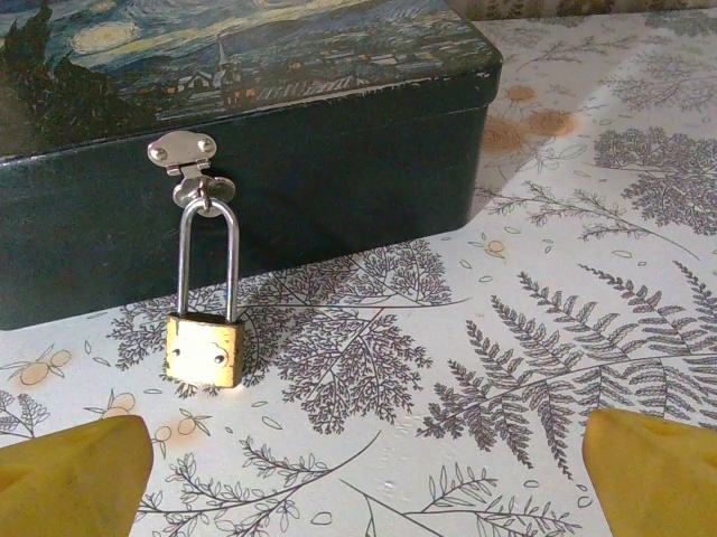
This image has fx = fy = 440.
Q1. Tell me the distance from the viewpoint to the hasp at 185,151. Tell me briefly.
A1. The hasp at 185,151 sits 6.0 in from the camera.

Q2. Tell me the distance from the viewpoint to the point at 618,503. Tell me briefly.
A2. The point at 618,503 sits 3.3 in from the camera.

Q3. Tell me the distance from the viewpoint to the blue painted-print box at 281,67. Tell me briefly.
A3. The blue painted-print box at 281,67 sits 6.6 in from the camera.

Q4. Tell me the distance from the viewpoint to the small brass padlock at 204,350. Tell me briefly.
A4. The small brass padlock at 204,350 sits 6.6 in from the camera.

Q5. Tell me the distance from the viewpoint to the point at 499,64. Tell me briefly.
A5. The point at 499,64 sits 6.4 in from the camera.

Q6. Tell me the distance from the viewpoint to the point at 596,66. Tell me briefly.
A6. The point at 596,66 sits 12.6 in from the camera.

